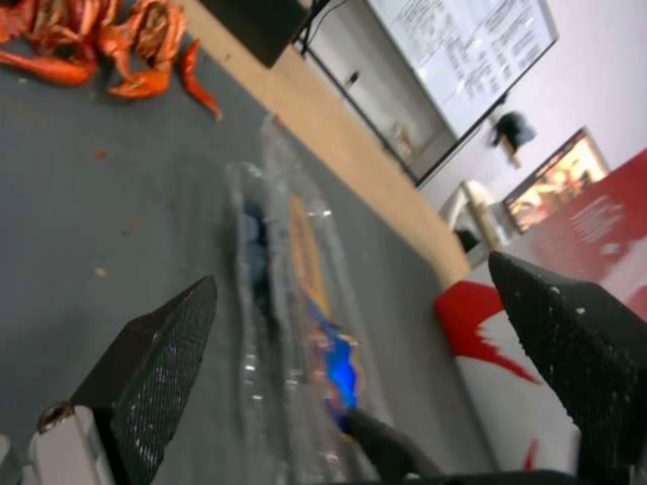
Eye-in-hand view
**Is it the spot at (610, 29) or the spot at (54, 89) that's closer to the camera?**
The spot at (54, 89) is the nearer one.

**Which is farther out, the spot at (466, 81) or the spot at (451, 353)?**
The spot at (466, 81) sits farther back.

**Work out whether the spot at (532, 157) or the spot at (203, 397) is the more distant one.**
The spot at (532, 157) is further.

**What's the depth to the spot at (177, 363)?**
That's 3.7 inches.

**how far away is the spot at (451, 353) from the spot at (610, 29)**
Somewhere around 127.1 inches.

